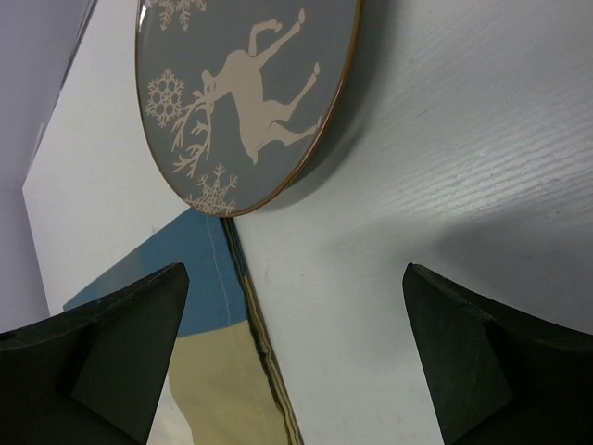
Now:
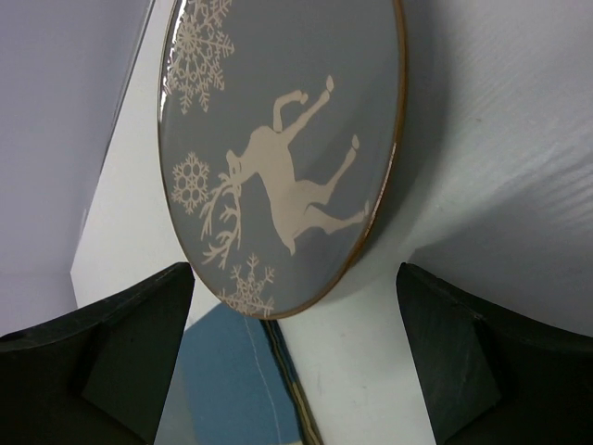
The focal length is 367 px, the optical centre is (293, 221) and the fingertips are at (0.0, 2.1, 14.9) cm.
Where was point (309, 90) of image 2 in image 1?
[283, 20]
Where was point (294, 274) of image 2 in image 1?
[254, 180]
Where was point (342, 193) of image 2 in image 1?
[301, 111]
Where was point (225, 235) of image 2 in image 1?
[195, 147]
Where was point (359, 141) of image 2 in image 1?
[320, 68]
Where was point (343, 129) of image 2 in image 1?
[308, 58]
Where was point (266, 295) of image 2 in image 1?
[229, 198]
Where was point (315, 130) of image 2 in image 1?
[284, 57]
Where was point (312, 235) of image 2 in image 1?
[273, 147]
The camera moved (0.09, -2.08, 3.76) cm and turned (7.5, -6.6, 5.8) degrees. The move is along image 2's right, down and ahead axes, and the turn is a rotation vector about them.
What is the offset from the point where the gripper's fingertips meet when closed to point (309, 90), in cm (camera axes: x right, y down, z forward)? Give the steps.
In image 1: (283, 20)
Lens distortion: small, but the point shifts too little to triangulate reliably
Estimated depth: about 17.1 cm
Right of the camera = (x - centre x) * depth / focal length = (309 - 293) * 17.1 / 367 = 0.7 cm
Down from the camera = (y - centre y) * depth / focal length = (90 - 221) * 17.1 / 367 = -6.1 cm
From the fingertips = (right, down, depth) - fingertips = (0.7, -6.1, 17.1) - (0.0, 2.1, 14.9) = (0.7, -8.2, 2.2) cm
Would closing now pinch that exact spot? no
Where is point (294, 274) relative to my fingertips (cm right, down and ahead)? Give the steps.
In image 1: (254, 180)
Lens distortion: small
With the camera's turn undone = (254, 180) rotated by (-7.5, 6.6, -5.8) degrees = (295, 230)
Disparity in y = 230 - 274 = -44 px
Pixels from centre = 230 - 221 = 9 px
Depth = (focal length * move down - pixels from centre * move ahead) / disparity = (367 * (-2.08) - 9 * 3.76) / (-44) = (-763.36 - 33.84) / (-44) = -797.2 / (-44) = 18.1 cm
Right of the camera = (x - centre x) * depth / focal length = (294 - 293) * 18.1 / 367 = 0.0 cm
Down from the camera = (y - centre y) * depth / focal length = (274 - 221) * 18.1 / 367 = 2.6 cm
From the fingertips = (right, down, depth) - fingertips = (0.0, 2.6, 18.1) - (0.0, 2.1, 14.9) = (0.0, 0.5, 3.2) cm
Would closing now pinch that exact spot? no
